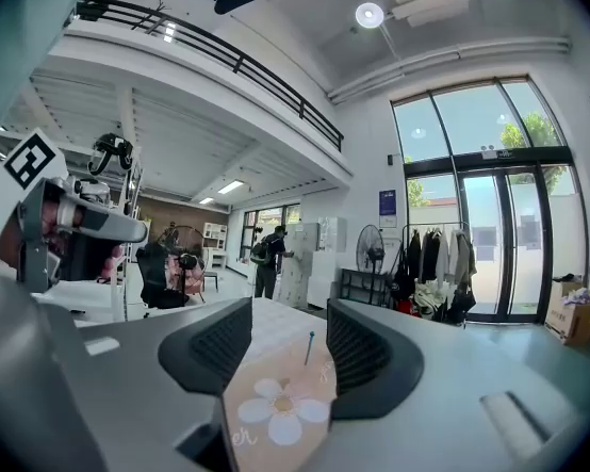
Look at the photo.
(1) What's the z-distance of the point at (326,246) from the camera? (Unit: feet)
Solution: Approximately 9.8ft
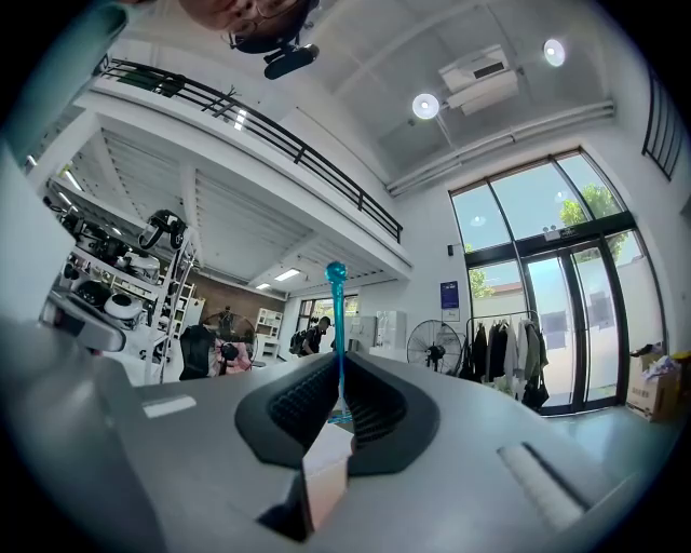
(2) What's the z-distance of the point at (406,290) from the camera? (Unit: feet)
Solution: Approximately 10.1ft
